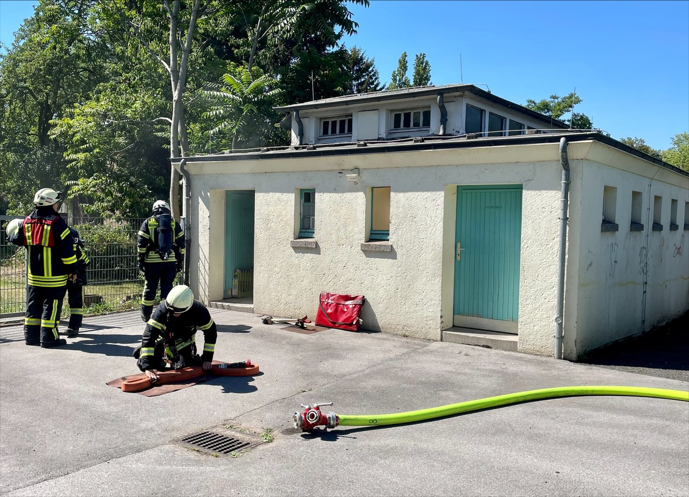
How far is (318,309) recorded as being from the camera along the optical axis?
11750mm

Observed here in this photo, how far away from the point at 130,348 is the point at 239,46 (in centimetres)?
2096

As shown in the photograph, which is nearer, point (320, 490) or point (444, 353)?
point (320, 490)

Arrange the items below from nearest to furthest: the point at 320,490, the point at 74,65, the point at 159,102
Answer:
the point at 320,490
the point at 159,102
the point at 74,65

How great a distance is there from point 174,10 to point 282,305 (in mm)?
9861

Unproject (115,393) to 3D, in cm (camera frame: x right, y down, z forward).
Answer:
(-270, 171, 715)

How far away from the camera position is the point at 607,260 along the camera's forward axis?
10.1 m

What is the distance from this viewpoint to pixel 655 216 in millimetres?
12844

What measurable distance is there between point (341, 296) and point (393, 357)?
2549 mm

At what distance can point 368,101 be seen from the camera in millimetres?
16094

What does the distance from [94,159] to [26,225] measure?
17359 mm

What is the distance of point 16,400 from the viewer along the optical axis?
6.88 meters

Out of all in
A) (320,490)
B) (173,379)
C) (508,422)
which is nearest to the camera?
(320,490)

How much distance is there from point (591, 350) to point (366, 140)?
8627 mm

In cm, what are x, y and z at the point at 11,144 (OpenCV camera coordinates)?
(-2011, -625, 3666)

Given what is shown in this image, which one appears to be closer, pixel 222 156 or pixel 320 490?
pixel 320 490

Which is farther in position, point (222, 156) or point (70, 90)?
point (70, 90)

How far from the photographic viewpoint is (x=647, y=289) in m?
12.2

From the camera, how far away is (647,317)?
12.3 m

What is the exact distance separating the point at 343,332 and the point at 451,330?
6.52ft

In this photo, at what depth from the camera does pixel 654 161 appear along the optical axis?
37.8 ft

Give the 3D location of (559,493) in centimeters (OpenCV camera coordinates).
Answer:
(161, 184, 456)

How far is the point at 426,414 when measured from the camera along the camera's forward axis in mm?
6316
